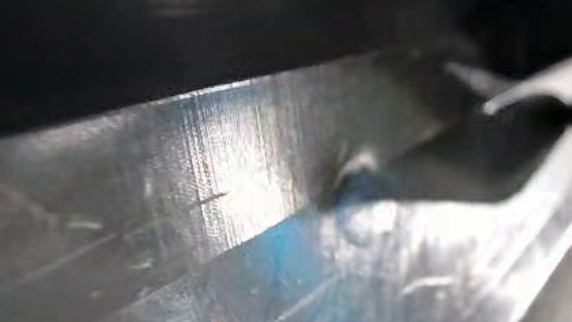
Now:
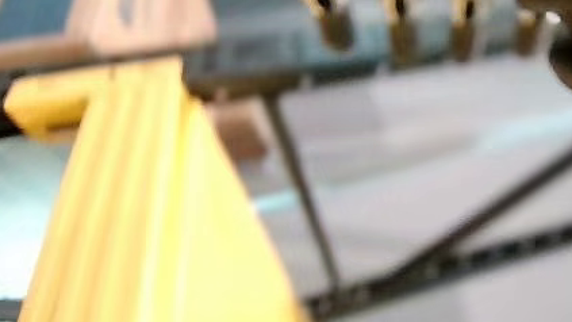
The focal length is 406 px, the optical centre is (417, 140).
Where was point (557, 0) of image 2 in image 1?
on the gripper
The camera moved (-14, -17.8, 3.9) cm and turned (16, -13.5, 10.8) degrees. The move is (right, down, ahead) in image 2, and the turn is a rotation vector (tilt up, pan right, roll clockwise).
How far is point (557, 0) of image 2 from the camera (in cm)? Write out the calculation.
Match in image 1: it moves with the camera, so can't triangulate
Depth ≈ 7.0 cm
